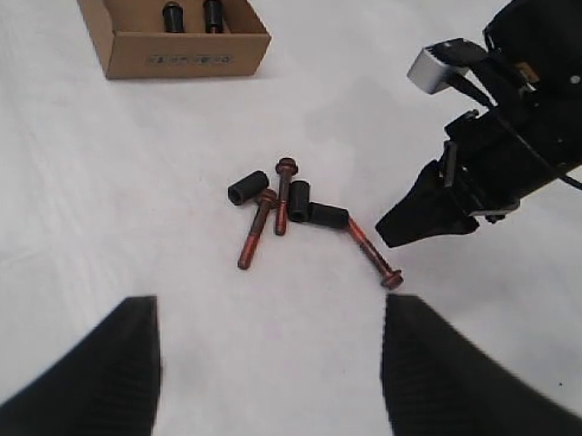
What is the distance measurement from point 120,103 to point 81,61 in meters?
0.054

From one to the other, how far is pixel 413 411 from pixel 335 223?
38.3 centimetres

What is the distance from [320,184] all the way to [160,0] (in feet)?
0.811

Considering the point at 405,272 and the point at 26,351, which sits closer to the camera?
the point at 26,351

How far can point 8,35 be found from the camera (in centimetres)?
47.3

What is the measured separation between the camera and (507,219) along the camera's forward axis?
1.924 ft

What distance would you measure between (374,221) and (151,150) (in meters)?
0.201

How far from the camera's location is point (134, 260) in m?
0.410

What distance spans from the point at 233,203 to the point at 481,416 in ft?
1.312

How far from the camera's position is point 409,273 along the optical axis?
0.500m

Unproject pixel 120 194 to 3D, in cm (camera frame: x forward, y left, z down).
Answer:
(43.4, 12.8, -1.8)

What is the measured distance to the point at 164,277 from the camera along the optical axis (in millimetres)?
412

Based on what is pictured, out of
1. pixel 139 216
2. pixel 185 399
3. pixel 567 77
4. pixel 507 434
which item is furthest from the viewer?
pixel 139 216

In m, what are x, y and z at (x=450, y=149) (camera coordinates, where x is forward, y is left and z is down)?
(0.377, -0.101, -0.044)

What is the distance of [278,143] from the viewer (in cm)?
52.5

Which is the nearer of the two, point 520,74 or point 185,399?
point 520,74

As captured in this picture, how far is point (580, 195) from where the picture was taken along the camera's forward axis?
652 mm

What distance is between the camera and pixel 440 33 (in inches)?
28.75

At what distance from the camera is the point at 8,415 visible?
2.97 inches

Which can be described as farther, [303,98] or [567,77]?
[303,98]

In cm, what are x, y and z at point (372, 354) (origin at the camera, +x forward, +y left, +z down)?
(44.4, -6.0, 10.0)

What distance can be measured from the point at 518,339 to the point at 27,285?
38.5 cm

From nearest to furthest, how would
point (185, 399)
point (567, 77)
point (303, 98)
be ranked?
1. point (567, 77)
2. point (185, 399)
3. point (303, 98)
